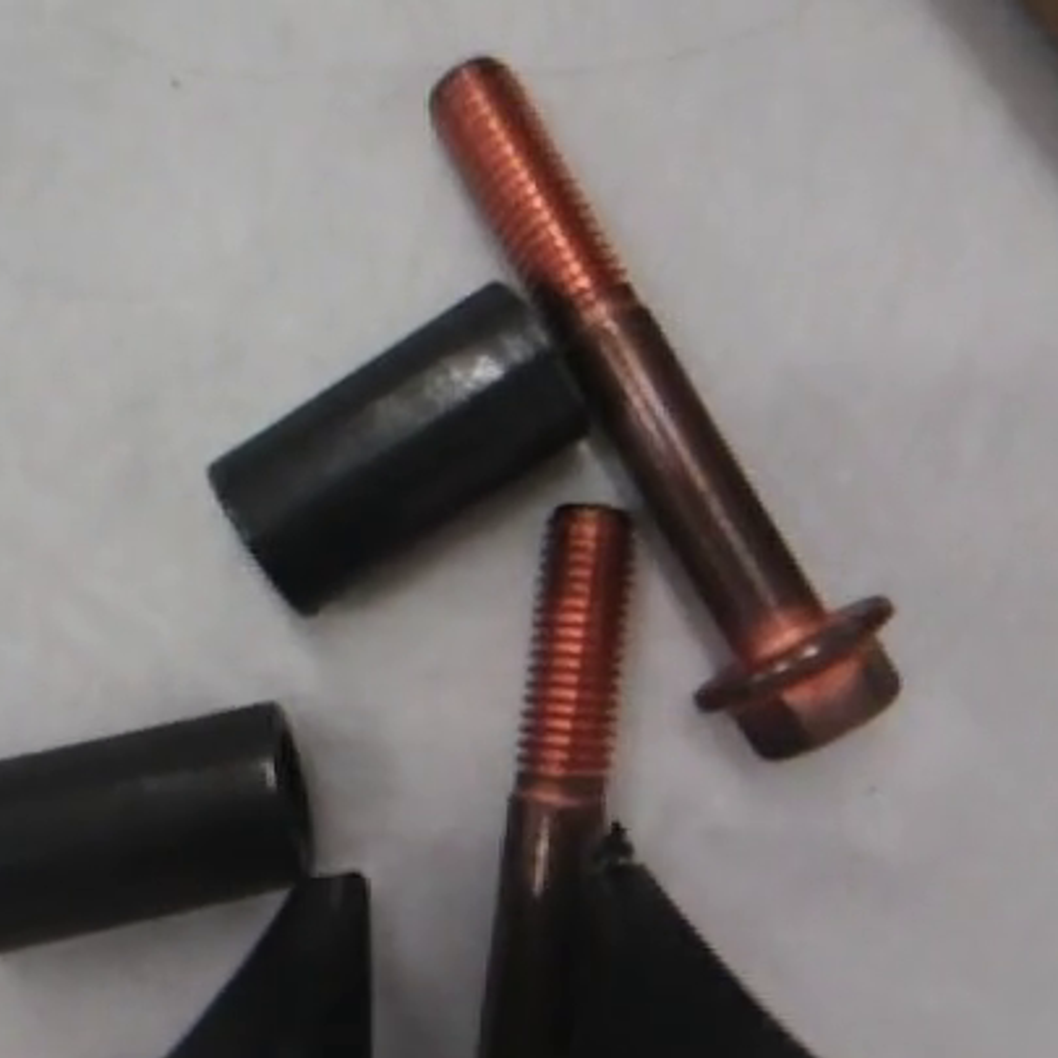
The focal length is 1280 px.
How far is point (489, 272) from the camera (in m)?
0.133
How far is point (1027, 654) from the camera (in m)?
0.133
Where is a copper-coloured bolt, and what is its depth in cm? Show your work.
Location: (813, 672)
Edge pixels: (488, 224), (848, 731)
Size in pixels = sqrt((848 - 488)^2 + (731 - 224)^2) = 622 px
Real size: about 5.9 cm
Distance from the camera = focal length * real size / size in pixels = 1280 * 5.9 / 622 = 12.1 cm
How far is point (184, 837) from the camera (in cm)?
11.5
